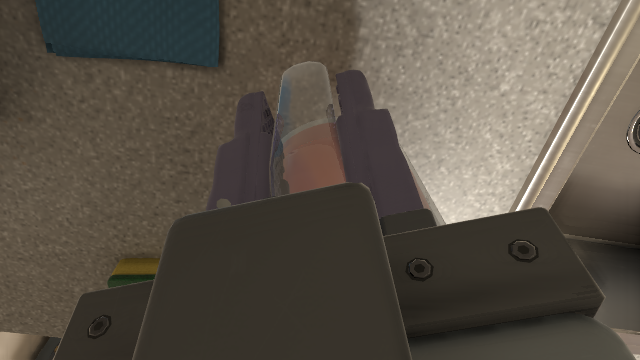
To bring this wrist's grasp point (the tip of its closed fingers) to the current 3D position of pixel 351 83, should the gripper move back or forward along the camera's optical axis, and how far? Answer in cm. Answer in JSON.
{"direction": "back", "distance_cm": 2.0}

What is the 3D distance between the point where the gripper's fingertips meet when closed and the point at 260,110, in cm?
2.5

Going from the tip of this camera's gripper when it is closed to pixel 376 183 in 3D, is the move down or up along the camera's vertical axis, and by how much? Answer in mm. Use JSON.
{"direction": "down", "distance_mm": 28}

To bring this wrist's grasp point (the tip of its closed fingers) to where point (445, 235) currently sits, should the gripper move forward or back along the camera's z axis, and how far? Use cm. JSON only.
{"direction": "back", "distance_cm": 8.4}

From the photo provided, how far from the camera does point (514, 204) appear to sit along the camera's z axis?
0.382m

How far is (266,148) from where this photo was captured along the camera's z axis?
12.2 cm

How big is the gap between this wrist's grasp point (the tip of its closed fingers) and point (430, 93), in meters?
0.200

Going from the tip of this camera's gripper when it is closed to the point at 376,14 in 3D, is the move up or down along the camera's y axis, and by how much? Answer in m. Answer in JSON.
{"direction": "up", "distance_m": 0.097}

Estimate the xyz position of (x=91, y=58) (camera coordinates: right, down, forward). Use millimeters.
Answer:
(-179, -95, 305)

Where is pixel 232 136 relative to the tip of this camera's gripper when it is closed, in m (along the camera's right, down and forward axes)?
(-0.072, -0.011, 0.185)

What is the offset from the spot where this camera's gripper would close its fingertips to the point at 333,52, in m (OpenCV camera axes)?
(0.016, -0.073, 0.150)

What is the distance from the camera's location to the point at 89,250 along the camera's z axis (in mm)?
404

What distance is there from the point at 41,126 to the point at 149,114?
9.5 cm

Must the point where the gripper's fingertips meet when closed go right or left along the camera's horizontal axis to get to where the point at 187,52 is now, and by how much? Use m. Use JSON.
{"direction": "left", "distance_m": 0.096}

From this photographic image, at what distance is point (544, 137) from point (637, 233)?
1.421 feet

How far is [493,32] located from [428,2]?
57mm

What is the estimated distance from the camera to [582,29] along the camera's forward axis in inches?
11.82

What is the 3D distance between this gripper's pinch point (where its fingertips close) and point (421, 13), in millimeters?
187

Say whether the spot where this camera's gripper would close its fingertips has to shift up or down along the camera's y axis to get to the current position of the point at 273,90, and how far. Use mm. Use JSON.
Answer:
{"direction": "up", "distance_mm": 46}

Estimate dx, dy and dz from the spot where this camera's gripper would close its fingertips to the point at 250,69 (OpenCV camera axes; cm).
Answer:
(-5.1, -6.1, 15.6)
